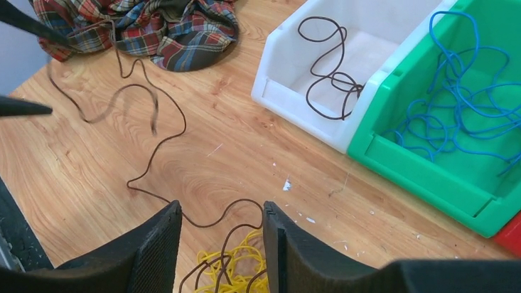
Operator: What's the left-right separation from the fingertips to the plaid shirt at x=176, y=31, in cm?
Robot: left by 7.9 cm
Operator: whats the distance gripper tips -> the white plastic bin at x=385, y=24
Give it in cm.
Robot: 32.2 cm
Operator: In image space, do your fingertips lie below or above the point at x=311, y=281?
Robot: above
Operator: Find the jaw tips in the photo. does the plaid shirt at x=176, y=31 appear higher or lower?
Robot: higher
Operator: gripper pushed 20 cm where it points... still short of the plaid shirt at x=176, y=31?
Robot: yes
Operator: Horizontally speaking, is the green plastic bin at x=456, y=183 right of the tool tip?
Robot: yes
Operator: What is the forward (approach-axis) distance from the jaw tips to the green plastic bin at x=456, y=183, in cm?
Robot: 5.5 cm
